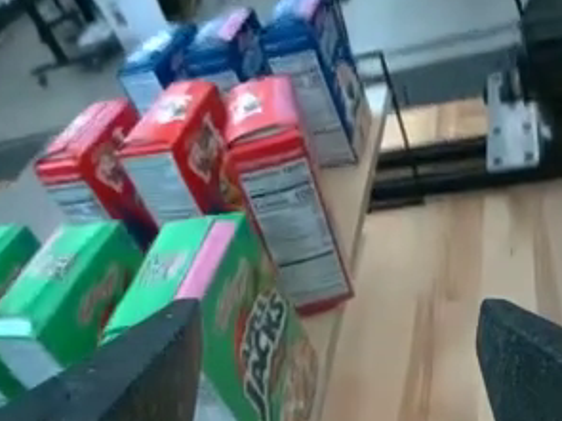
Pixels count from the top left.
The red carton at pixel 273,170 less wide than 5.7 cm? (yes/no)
Yes
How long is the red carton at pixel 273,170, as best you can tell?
~14.0 cm
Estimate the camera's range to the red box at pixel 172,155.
~35.5 cm
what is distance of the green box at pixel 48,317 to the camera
~26.3 cm
